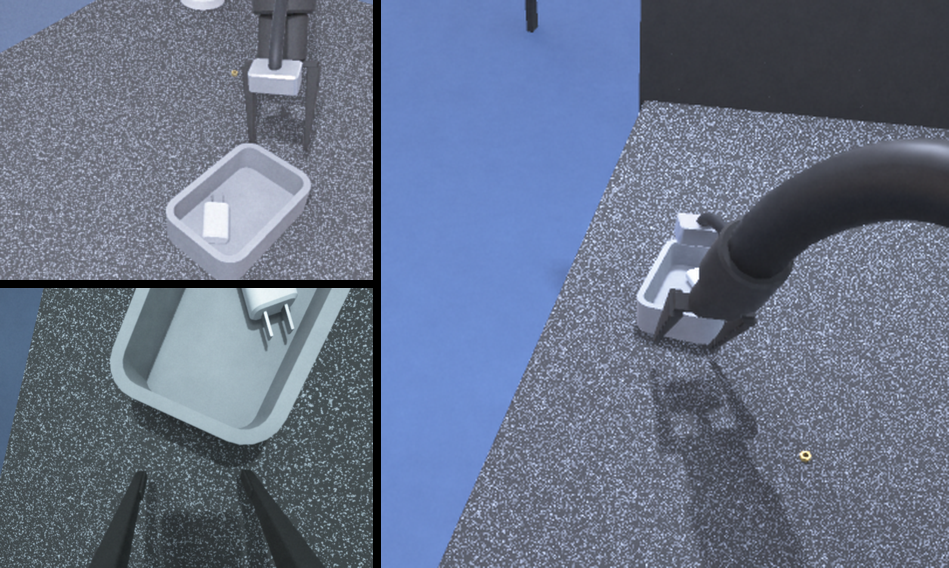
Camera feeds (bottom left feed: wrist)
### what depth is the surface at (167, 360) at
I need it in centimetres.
It's about 13.7 centimetres away.

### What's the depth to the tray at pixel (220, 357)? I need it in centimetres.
I'd estimate 13.1 centimetres.

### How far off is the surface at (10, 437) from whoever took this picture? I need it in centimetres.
I'd estimate 16.5 centimetres.

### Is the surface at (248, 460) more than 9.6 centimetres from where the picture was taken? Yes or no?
Yes

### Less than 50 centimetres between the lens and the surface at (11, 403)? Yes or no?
No

